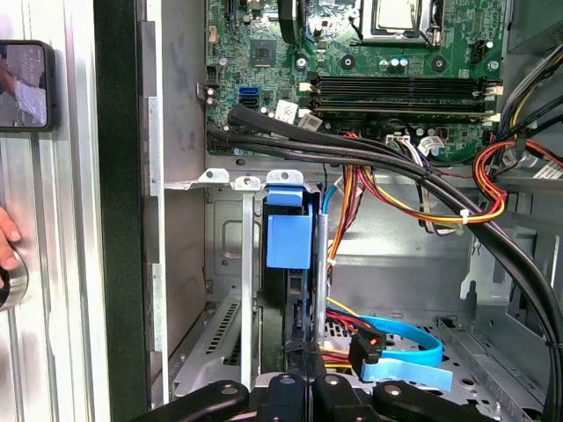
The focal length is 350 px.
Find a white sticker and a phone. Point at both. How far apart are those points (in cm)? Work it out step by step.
White sticker: pixel (286, 110), depth ≈ 22.9 cm
Phone: pixel (28, 107), depth ≈ 31.3 cm
Gap across the image ≈ 23.5 cm
Depth gap = 31.3 − 22.9 = 8.4 cm
Distance = √(gap across the image² + depth gap²) = √(23.5² + 8.4²) = 25.0 cm
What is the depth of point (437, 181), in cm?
23.4
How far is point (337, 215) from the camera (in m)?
0.320
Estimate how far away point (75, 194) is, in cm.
33.5
